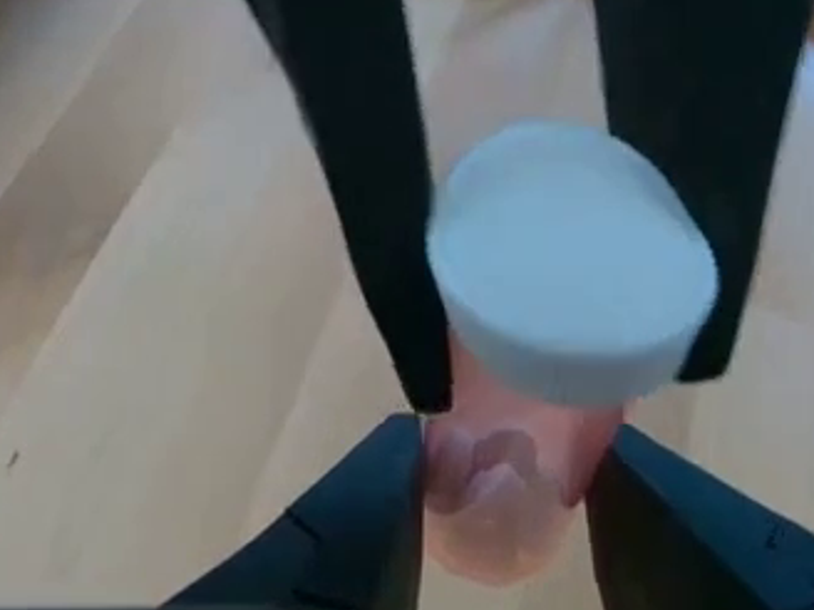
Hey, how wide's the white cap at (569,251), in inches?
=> Around 1.2 in across.
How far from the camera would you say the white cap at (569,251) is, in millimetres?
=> That's 83 mm.
